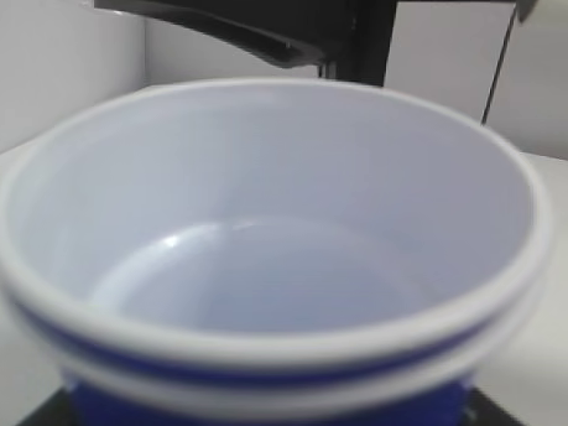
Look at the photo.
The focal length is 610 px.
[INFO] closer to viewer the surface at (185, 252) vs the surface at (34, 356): The surface at (185, 252)
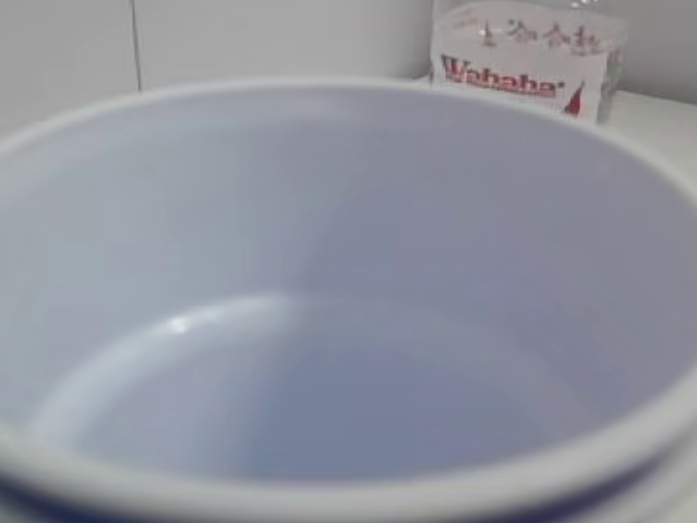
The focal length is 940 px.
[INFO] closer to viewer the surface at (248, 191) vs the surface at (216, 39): The surface at (248, 191)
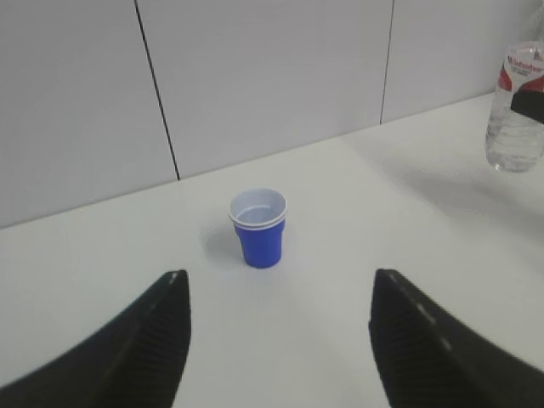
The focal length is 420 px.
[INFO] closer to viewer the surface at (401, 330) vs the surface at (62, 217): The surface at (401, 330)
